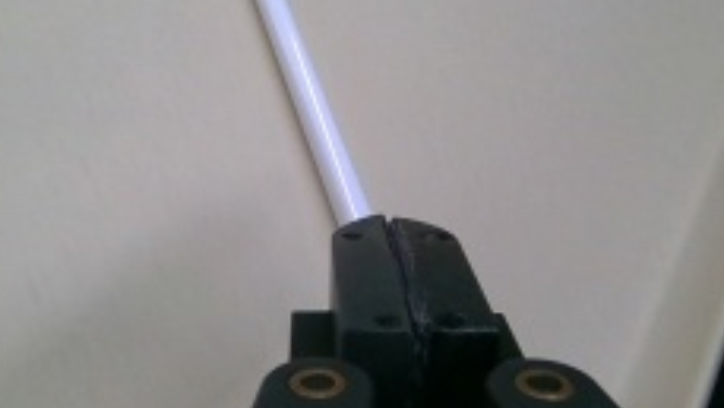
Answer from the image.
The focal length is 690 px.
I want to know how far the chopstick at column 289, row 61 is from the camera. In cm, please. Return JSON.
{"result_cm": 15.2}
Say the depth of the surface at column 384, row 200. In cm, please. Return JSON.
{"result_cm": 14.8}
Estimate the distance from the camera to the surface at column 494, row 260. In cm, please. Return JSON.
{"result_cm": 15.3}
